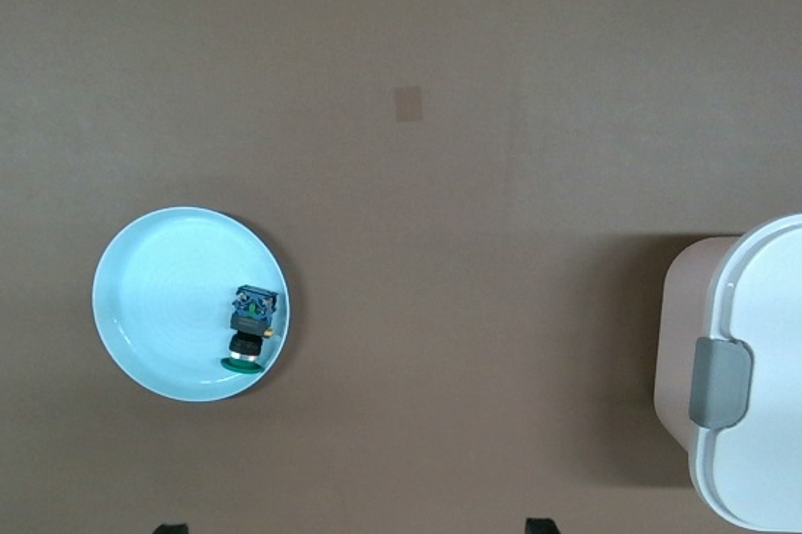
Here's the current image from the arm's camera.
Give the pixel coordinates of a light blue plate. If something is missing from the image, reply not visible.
x=161, y=296
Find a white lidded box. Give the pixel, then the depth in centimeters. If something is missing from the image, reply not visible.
x=785, y=371, 38.8 cm
